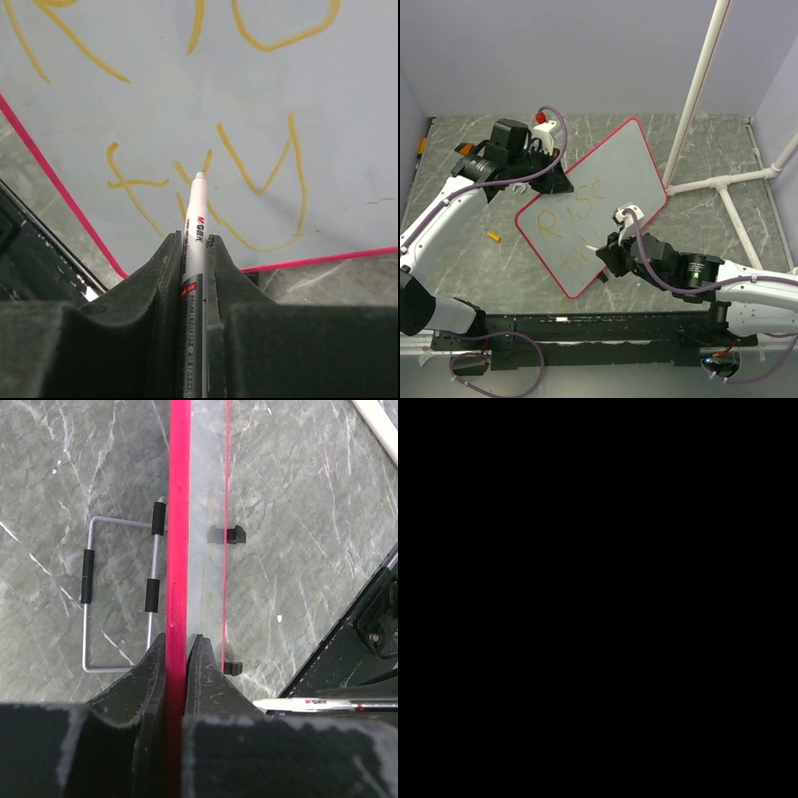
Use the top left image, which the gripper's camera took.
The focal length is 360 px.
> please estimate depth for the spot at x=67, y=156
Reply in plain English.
The spot at x=67, y=156 has a depth from the camera of 22.2 centimeters.
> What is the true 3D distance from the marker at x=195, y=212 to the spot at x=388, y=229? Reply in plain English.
The estimated distance from the spot at x=388, y=229 to the marker at x=195, y=212 is 16.3 centimeters.
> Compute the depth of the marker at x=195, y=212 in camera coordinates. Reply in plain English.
The distance from the camera to the marker at x=195, y=212 is 15.6 centimeters.
